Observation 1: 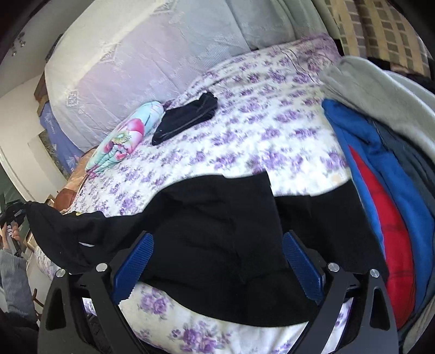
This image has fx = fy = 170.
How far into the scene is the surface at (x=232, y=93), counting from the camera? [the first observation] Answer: Around 639 millimeters.
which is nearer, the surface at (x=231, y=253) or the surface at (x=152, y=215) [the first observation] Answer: The surface at (x=231, y=253).
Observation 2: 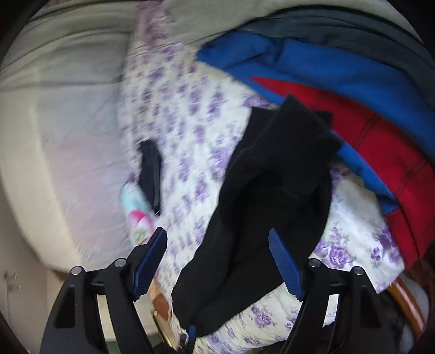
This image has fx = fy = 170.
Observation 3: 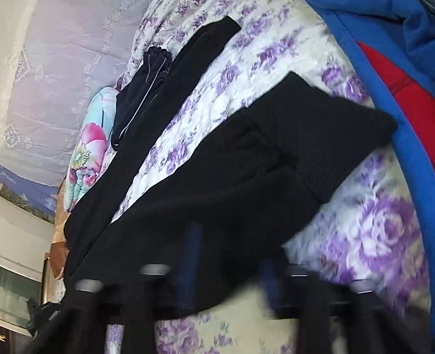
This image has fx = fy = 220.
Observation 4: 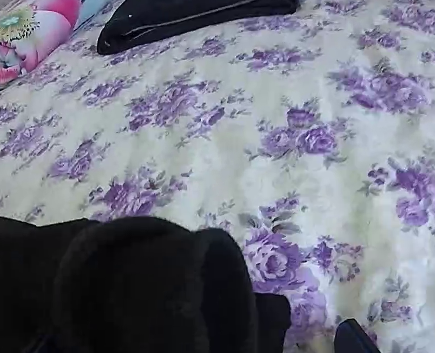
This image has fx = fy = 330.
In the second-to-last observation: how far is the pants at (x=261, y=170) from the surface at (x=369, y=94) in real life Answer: Around 78 millimeters.
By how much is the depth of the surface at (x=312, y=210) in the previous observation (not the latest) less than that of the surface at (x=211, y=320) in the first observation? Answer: 28 millimeters.
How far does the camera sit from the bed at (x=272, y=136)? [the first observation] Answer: Around 307 millimeters.
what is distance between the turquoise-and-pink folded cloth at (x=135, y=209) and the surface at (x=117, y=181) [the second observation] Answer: Around 238 millimeters.
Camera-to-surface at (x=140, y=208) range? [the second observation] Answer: Around 807 millimeters.
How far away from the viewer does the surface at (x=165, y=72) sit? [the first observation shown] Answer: Around 748 millimeters.
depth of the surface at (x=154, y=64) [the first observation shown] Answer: Around 708 millimeters.
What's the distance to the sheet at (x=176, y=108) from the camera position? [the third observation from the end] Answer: Around 409 millimeters.
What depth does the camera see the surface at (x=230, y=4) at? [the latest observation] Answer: Around 363 millimeters.
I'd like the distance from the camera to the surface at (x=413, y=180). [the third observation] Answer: Around 62 millimeters.
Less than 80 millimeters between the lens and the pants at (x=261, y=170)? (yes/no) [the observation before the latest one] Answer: No.
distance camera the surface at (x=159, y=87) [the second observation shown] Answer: Around 516 millimeters.
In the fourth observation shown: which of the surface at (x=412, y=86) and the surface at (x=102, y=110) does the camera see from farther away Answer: The surface at (x=102, y=110).
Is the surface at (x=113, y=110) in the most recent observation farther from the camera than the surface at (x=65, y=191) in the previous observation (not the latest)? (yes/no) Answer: No.
